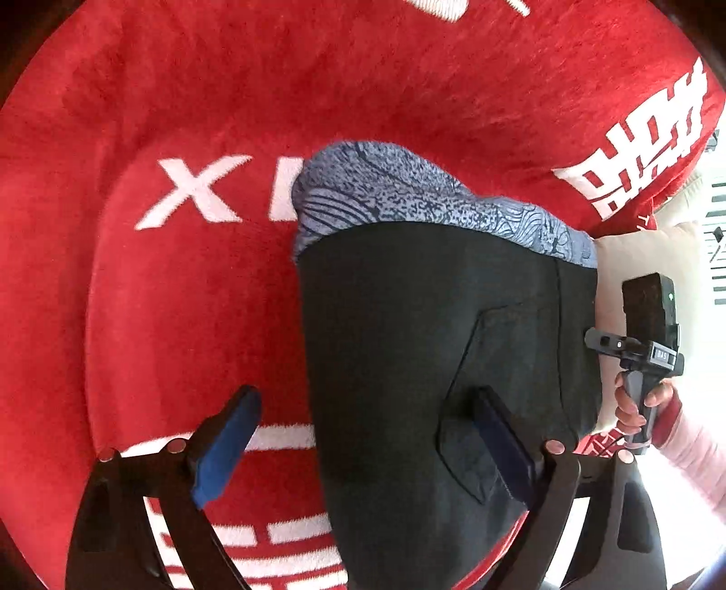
Input: what depth is the spot at pixel (286, 199) at
Tell me briefly.
Output: 150 mm.
Input: Please determine whether the spot at pixel (551, 157) is closer to the camera than the spot at pixel (324, 415). (yes/no)
Output: no
Input: Give me the difference in range between the spot at pixel (422, 119) and the spot at pixel (460, 398), the first being farther. Answer in a sentence.
Output: The spot at pixel (422, 119) sits 53 mm further back.
Input: How far away does the spot at pixel (275, 481) sit from the point where this was shot? Answer in a sentence.
Output: The camera is 115 mm from the spot at pixel (275, 481).
